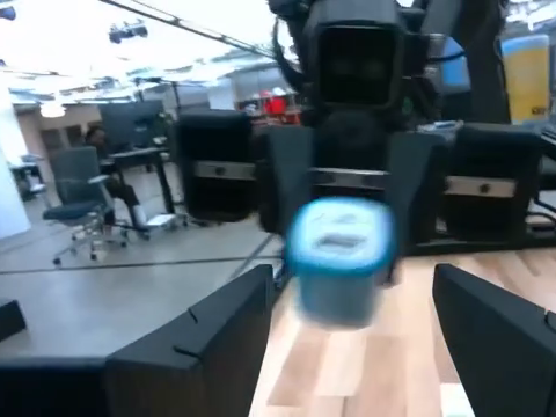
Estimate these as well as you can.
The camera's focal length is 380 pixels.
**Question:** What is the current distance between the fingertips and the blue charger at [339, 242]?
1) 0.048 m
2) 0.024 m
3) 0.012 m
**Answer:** 3)

